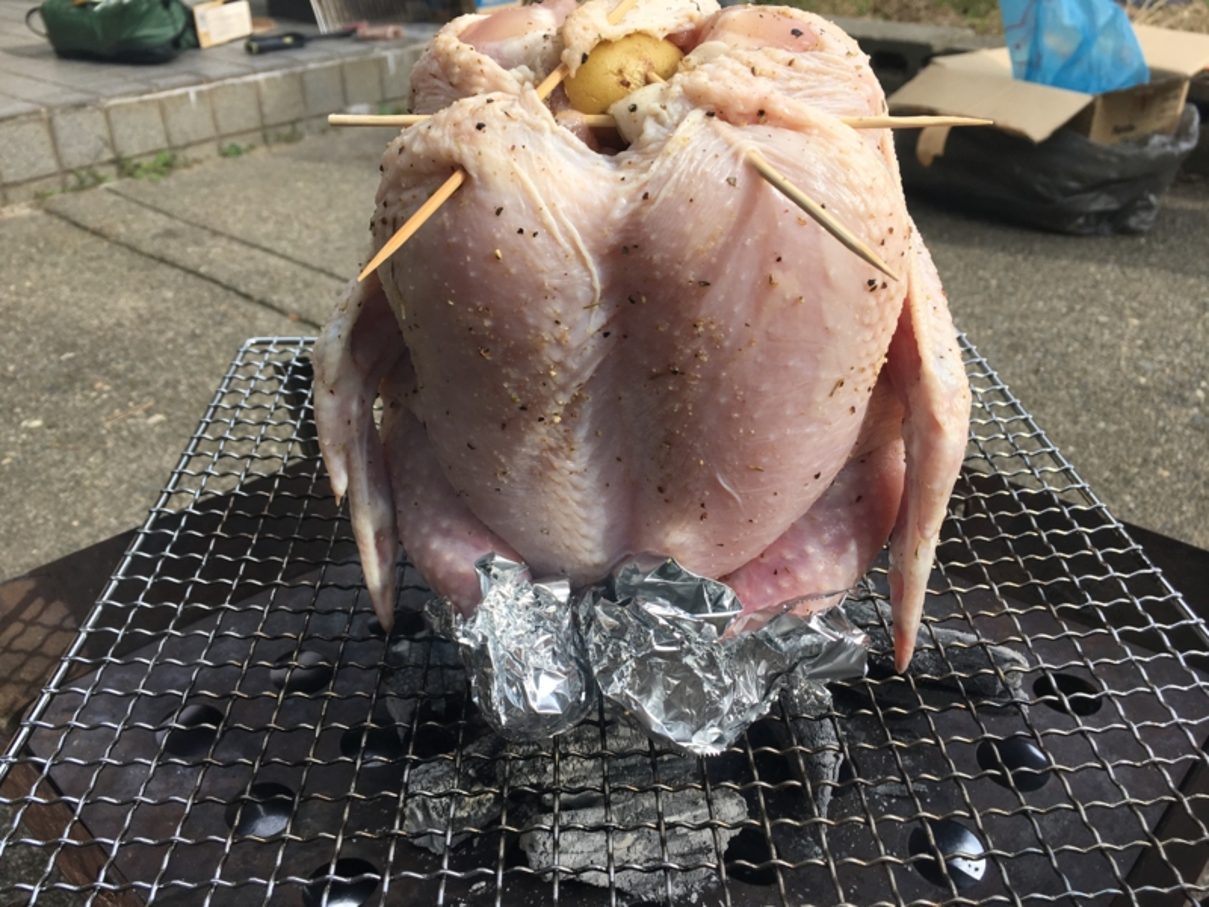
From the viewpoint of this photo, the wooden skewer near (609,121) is 35 centimeters away.
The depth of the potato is 35 centimeters.
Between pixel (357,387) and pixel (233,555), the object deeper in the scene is pixel (233,555).
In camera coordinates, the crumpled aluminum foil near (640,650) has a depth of 39 centimeters.
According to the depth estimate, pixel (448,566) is 41 centimeters from the camera.
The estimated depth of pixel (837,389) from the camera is 36 centimeters.
